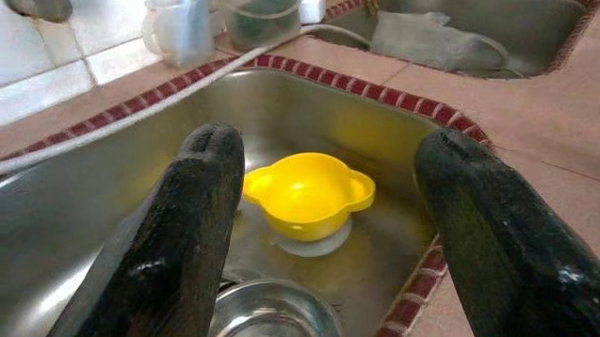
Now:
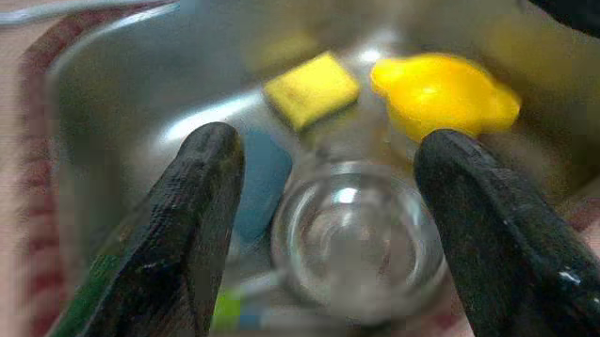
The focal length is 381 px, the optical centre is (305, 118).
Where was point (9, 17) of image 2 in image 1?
out of view
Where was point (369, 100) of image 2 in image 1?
[248, 208]
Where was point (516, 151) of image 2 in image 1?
[385, 219]
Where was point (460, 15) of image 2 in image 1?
[306, 114]
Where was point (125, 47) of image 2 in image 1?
out of view
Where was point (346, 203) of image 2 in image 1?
[241, 325]
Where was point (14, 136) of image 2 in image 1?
out of view
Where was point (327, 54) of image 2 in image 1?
hidden
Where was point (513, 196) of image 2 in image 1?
on the gripper
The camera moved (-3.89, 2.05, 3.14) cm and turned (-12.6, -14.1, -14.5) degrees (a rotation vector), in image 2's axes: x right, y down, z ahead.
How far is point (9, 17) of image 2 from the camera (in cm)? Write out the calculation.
In image 1: out of view, so can't triangulate
Estimated depth ≈ 29.3 cm
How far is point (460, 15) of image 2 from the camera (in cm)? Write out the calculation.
In image 1: (306, 114)
Lens distortion: small
Corrected for the turn = (306, 114) rotated by (12.6, 14.1, 14.5) degrees = (415, 40)
Disparity in x = 415 - 460 = -45 px
Pixels from centre = 415 - 305 = 110 px
Depth = (focal length × move right - pixels from centre × move ahead) / disparity = (381 × (-3.89) - 110 × 3.14) / (-45) = (-1482.09 - 345.4) / (-45) = -1827.49 / (-45) = 40.6 cm
